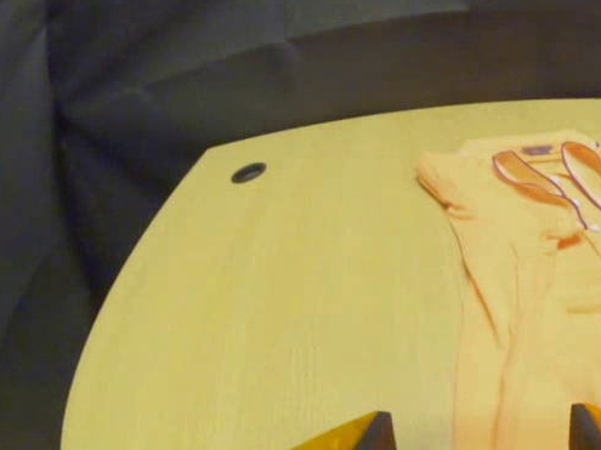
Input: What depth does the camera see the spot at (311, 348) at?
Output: approx. 11.7 in
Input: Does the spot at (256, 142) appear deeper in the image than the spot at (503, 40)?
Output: yes
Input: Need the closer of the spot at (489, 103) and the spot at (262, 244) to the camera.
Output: the spot at (262, 244)
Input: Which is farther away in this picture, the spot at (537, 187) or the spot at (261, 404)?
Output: the spot at (537, 187)
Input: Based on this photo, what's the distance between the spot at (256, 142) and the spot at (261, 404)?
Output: approx. 23.4 in
